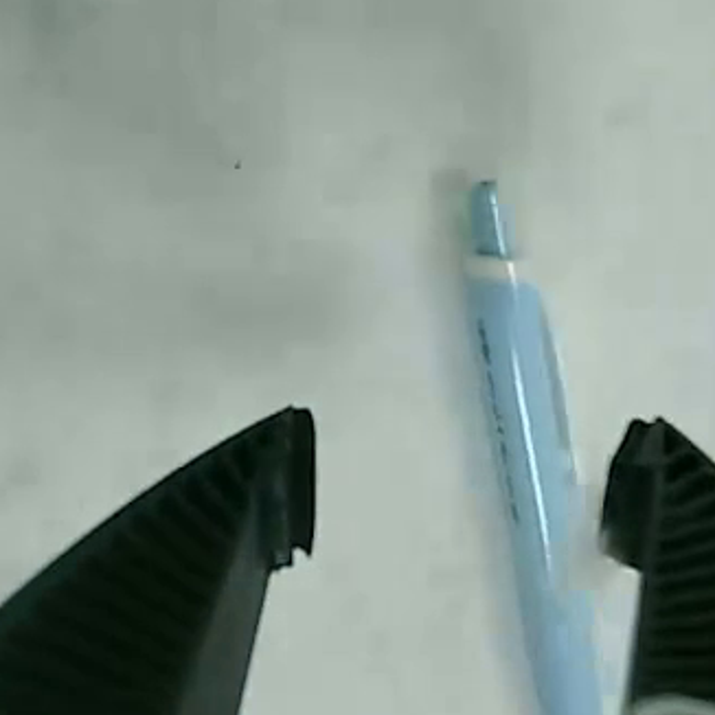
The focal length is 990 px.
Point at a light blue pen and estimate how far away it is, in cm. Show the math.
Location: (529, 420)
Edge pixels: (508, 514), (582, 501)
Apparent size = sqrt((582 - 508)^2 + (514 - 501)^2) = 75 px
Real size: about 1.4 cm
Depth = focal length * real size / apparent size = 990 * 1.4 / 75 = 18.5 cm
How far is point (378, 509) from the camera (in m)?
0.17
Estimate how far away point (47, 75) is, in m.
0.14
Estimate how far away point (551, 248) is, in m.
0.17
